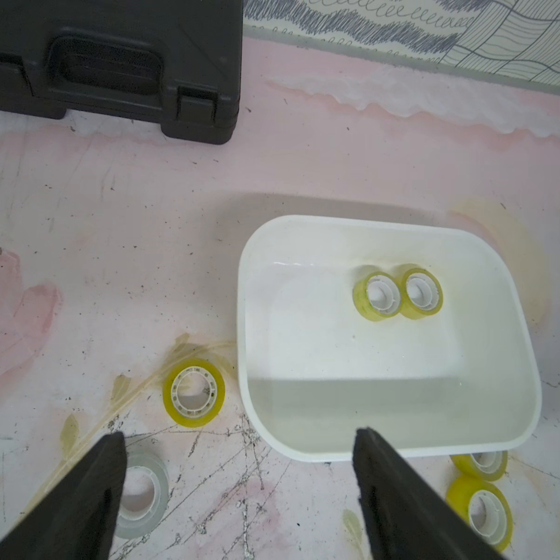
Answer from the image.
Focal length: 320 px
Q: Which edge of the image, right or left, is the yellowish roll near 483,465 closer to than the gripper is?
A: right
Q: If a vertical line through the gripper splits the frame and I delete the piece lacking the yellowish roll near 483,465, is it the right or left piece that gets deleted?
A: left
